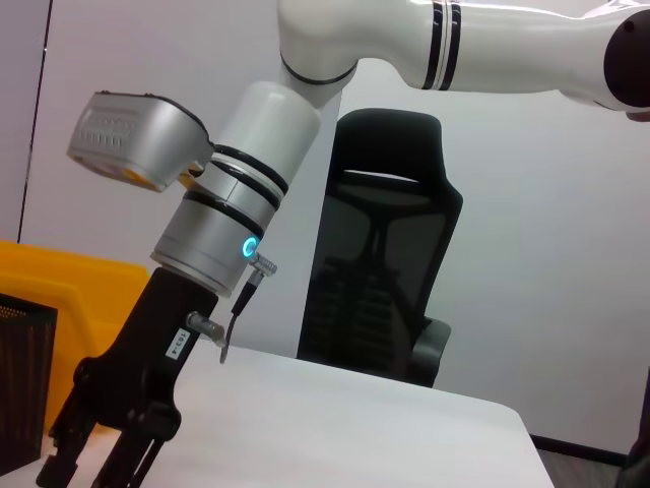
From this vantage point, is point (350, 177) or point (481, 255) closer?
point (350, 177)

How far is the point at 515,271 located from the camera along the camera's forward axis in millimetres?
2497

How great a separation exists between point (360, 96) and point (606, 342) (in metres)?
1.419

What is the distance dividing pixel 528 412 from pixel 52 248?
2240 mm

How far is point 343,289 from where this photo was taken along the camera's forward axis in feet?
5.768

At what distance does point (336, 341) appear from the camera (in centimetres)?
174.5

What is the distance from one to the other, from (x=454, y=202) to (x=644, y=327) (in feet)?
4.438

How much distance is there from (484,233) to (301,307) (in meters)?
1.761

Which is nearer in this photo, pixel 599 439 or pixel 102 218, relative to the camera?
pixel 102 218

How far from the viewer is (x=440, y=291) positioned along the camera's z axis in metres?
2.490

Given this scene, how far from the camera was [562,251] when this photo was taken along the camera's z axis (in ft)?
8.198

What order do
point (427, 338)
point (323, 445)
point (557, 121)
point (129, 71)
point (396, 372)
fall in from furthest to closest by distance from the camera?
point (557, 121) > point (396, 372) > point (427, 338) > point (129, 71) > point (323, 445)

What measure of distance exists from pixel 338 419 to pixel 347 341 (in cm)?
112.3

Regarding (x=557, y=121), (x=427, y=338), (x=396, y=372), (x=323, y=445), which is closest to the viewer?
(x=323, y=445)

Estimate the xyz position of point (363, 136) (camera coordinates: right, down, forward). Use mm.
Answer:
(130, -316, 1783)

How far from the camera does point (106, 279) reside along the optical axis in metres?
0.594

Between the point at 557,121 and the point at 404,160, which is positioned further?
the point at 557,121

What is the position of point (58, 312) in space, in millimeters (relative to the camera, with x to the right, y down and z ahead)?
(-192, 49, 462)

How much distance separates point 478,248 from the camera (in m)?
2.474

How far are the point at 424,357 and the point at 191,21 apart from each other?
80.3cm

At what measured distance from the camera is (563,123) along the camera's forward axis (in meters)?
2.435

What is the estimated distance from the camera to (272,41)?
0.821 meters

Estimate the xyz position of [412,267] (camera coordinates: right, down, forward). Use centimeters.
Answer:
(26.4, 6.0, 171.8)
